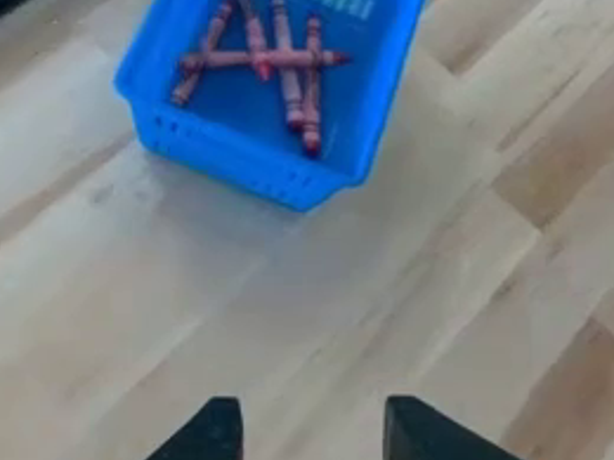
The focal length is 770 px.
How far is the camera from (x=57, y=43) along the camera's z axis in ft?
1.277

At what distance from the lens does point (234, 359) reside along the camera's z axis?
0.340m

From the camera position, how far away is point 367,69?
0.409 metres

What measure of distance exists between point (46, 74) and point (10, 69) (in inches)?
0.67

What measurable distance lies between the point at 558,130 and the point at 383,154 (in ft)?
0.358

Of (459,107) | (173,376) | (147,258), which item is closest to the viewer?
(173,376)

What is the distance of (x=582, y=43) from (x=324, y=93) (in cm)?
17.4

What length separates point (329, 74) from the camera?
42.3 centimetres

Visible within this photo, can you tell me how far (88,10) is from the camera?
0.403m

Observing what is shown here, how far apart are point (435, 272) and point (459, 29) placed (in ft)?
0.522

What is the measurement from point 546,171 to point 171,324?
22.6cm

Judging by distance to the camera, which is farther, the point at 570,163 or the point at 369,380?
the point at 570,163

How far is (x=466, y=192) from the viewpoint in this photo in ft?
1.356

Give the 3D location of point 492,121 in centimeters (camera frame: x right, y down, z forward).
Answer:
(10.1, -5.9, 43.9)

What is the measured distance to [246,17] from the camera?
0.421 m

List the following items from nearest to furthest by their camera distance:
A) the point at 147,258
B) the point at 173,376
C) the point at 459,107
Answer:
the point at 173,376
the point at 147,258
the point at 459,107

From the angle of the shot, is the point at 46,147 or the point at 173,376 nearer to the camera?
the point at 173,376

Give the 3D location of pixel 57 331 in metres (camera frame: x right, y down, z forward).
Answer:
(-0.109, 0.044, 0.325)

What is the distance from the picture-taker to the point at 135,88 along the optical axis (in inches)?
13.31

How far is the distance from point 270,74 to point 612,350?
22.5 centimetres

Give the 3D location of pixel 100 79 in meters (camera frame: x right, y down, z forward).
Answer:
(-0.105, -0.076, 0.387)

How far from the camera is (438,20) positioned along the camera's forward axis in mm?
463

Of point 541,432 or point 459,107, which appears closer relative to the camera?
point 541,432
